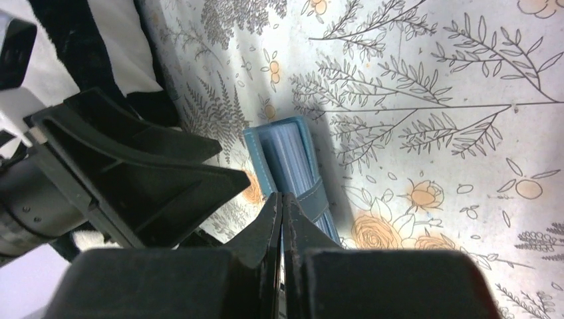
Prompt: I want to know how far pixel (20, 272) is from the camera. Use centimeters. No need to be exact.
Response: 58 cm.

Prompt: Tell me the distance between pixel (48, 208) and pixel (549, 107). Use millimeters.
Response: Best guess: 264 mm.

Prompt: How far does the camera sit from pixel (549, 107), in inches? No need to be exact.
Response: Pixel (549, 107) sits about 4 in away.

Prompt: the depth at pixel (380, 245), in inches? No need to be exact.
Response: Somewhere near 8 in.

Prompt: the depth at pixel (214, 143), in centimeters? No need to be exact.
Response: Looks like 28 cm.

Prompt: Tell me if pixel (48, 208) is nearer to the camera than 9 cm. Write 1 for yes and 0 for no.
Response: 0

